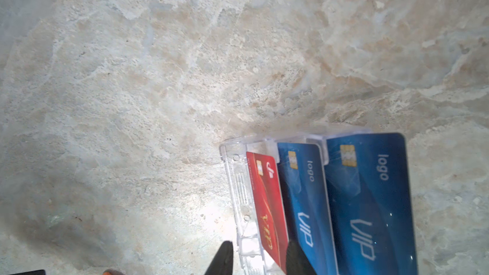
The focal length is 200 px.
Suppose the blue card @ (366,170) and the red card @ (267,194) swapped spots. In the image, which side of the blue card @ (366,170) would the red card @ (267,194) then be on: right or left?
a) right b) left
a) right
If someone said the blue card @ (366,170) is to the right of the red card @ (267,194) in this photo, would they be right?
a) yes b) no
a) yes
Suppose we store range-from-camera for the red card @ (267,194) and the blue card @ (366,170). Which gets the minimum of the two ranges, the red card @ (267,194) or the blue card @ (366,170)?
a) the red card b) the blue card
b) the blue card
